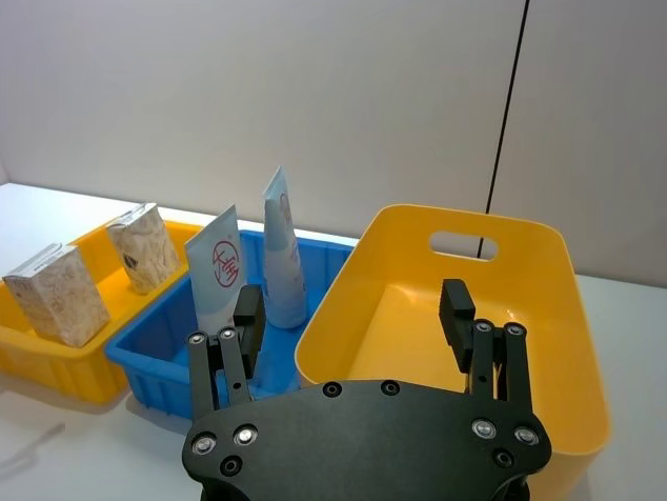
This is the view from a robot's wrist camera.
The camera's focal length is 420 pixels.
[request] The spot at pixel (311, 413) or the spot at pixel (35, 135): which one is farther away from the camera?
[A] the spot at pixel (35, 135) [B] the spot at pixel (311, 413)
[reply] A
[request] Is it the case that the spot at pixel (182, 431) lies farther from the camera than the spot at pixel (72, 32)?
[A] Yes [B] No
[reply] B
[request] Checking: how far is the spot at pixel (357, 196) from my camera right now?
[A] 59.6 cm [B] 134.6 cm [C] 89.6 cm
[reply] A
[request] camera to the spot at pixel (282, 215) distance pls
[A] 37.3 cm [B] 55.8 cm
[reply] A
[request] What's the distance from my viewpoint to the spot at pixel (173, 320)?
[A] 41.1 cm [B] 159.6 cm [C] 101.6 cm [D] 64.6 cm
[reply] A
